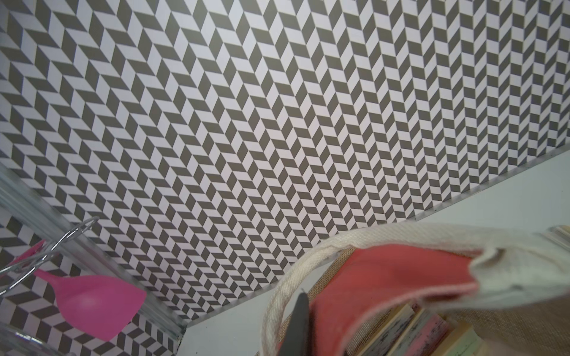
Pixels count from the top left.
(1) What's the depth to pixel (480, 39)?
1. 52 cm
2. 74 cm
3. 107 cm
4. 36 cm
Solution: 4
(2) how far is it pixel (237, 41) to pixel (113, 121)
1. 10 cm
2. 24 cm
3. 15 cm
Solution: 2
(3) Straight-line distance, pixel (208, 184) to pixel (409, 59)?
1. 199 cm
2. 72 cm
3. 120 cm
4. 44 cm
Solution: 4
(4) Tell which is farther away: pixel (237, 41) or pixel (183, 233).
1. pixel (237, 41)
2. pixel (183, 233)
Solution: 2
